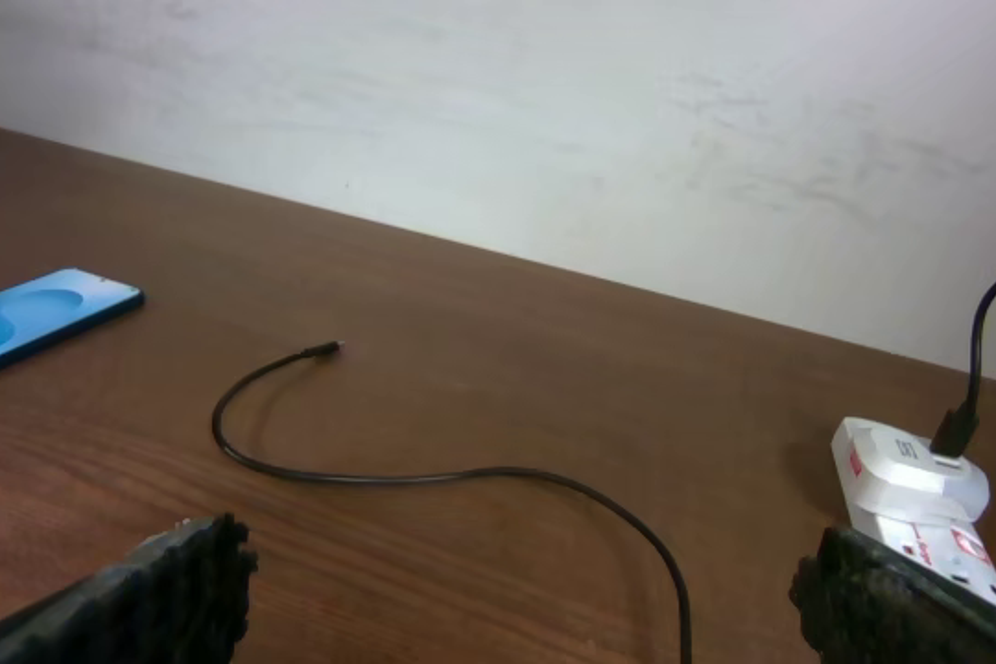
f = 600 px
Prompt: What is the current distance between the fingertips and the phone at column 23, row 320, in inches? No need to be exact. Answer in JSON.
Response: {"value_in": 18}

